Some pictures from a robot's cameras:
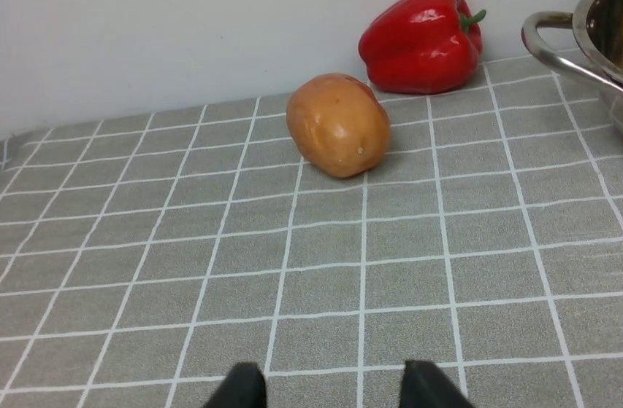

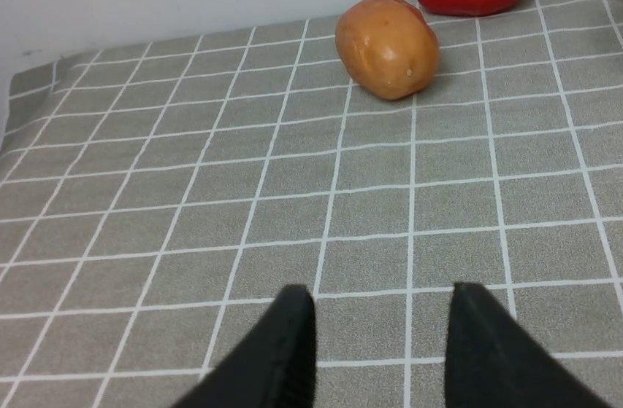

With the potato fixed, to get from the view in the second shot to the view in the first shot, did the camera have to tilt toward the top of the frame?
Yes

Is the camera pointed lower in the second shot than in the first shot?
Yes

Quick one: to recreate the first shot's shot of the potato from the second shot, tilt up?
Yes

